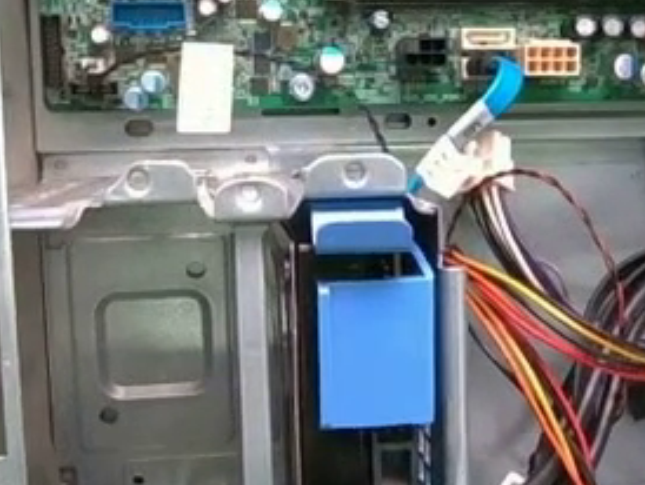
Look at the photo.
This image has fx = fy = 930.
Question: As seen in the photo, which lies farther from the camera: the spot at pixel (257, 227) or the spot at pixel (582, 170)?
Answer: spot at pixel (582, 170)

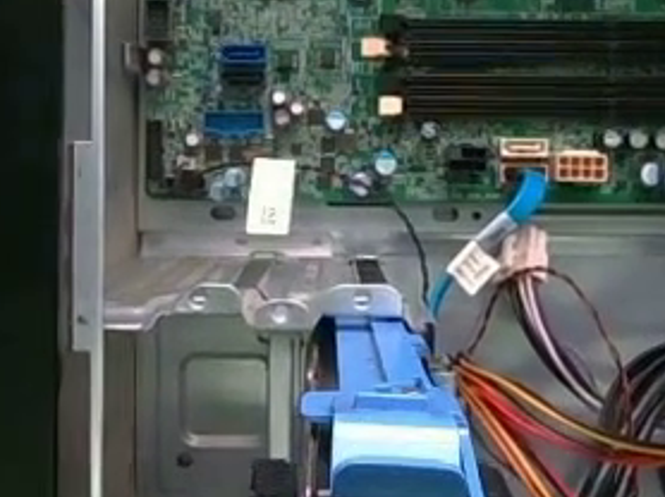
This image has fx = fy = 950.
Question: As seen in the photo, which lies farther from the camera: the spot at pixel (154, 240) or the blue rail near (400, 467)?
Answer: spot at pixel (154, 240)

